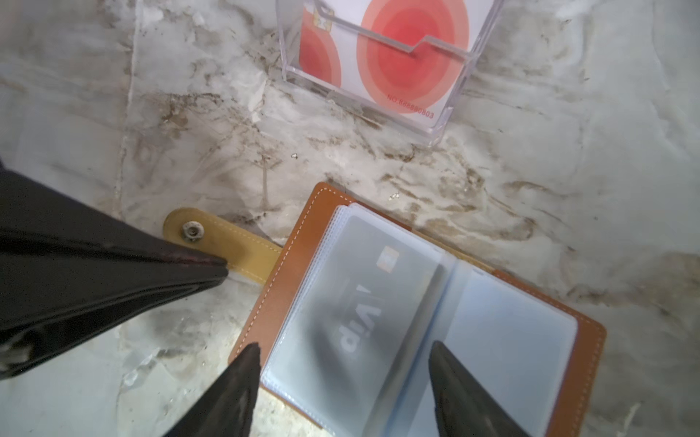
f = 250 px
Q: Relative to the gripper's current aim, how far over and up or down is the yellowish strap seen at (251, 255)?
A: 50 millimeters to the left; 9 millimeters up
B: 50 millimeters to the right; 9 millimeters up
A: A
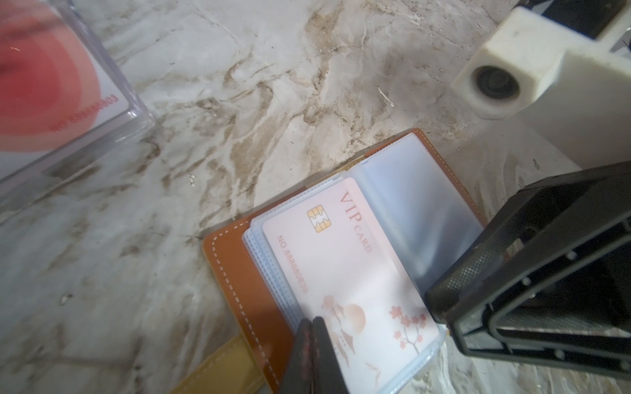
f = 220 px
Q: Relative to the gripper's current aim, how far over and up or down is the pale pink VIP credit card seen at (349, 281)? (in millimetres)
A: 19 millimeters to the right; 11 millimeters up.
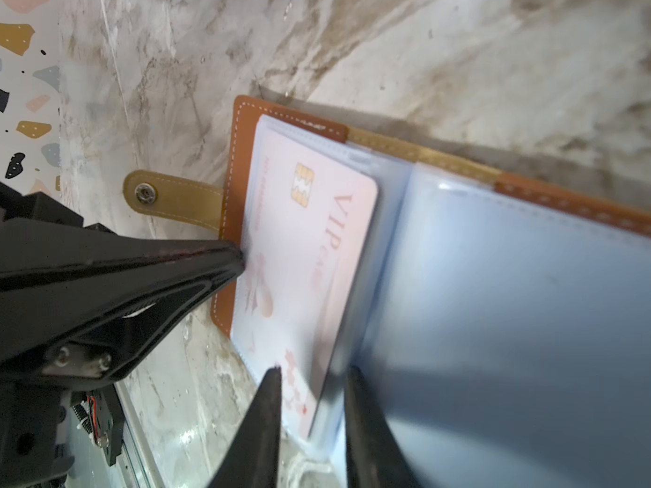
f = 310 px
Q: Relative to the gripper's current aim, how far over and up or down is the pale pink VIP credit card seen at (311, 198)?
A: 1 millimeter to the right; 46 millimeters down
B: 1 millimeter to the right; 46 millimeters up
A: B
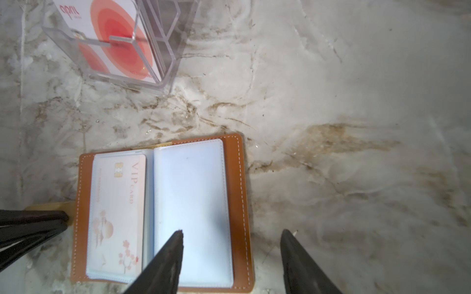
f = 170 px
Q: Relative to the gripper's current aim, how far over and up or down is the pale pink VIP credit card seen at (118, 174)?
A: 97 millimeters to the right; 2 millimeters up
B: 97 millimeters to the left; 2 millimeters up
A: B
